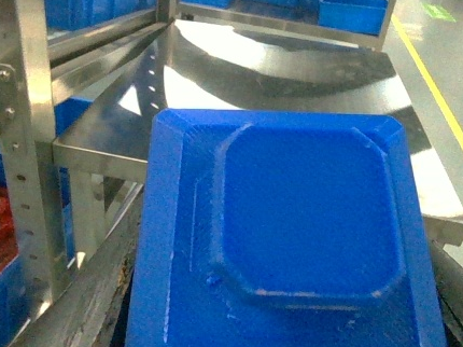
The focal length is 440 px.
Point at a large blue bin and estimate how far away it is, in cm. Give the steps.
Pixel: (282, 247)
Endpoints: (140, 233), (424, 233)
Size in pixels = 424 - 140 = 284 px
Real size ≈ 4.4 cm
Depth = focal length · real size / size in pixels = 440 · 4.4 / 284 = 6.8 cm
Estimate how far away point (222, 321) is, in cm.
6.1
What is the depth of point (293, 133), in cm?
7.0
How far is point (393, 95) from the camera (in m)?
0.859
